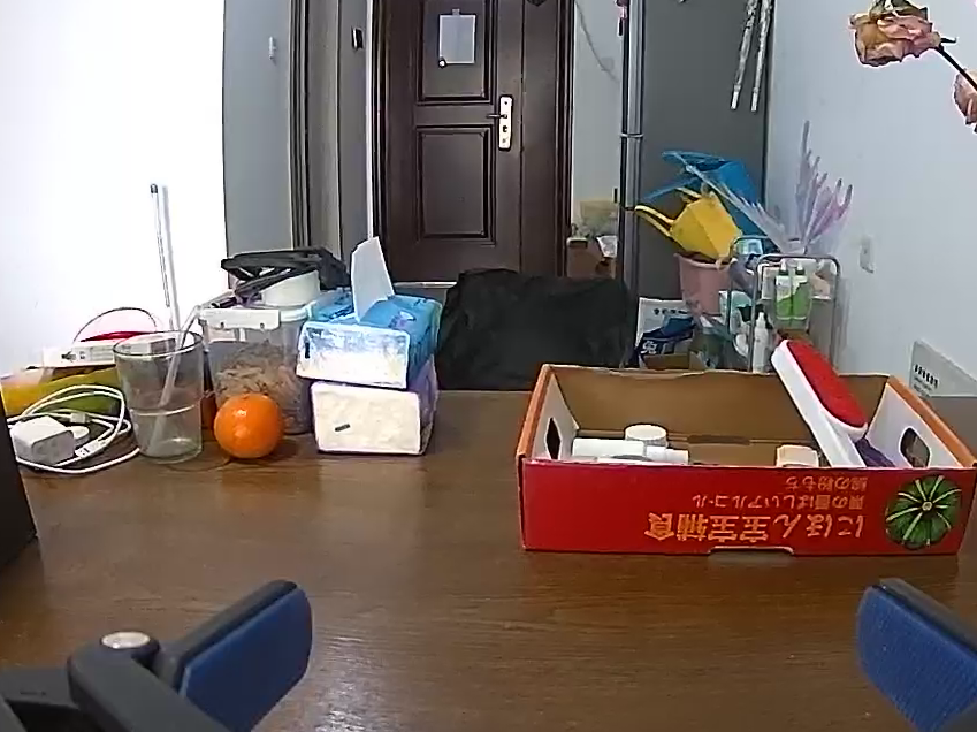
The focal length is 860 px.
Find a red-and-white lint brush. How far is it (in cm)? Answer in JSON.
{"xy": [823, 404], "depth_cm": 67.8}
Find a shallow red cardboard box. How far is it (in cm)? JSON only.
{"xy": [748, 506], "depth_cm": 57.7}
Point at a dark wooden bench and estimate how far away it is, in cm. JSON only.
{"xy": [476, 623], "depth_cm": 50.7}
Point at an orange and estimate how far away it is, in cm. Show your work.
Location: (246, 427)
Endpoints: (249, 391), (249, 462)
Size in pixels = 462 - 391 = 71 px
Real size ≈ 6.2 cm
Depth = focal length × real size / size in pixels = 860 × 6.2 / 71 = 75.1 cm
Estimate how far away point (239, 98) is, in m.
2.87
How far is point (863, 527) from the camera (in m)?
0.58
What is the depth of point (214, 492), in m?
0.67
